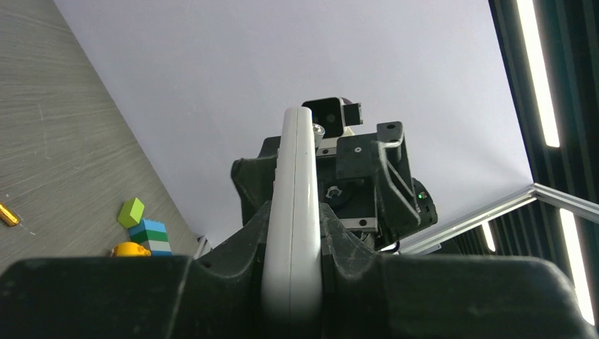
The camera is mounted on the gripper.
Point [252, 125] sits 768 mm from the camera.
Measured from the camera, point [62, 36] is 606 mm away.
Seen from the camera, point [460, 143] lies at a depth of 846 mm.
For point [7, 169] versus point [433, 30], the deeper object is point [433, 30].
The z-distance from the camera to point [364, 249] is 88 mm.
